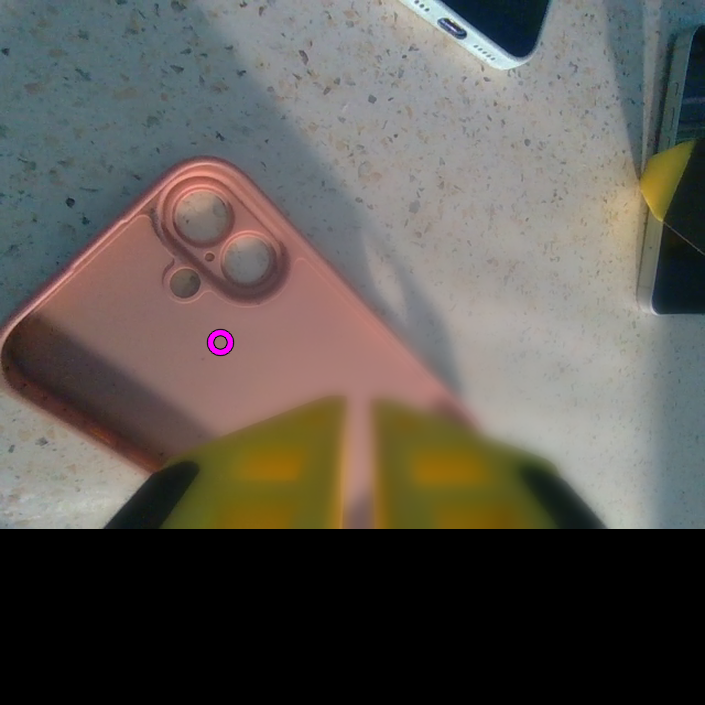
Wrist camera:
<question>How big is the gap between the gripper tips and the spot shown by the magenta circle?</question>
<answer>Approx. 5.1 centimeters</answer>
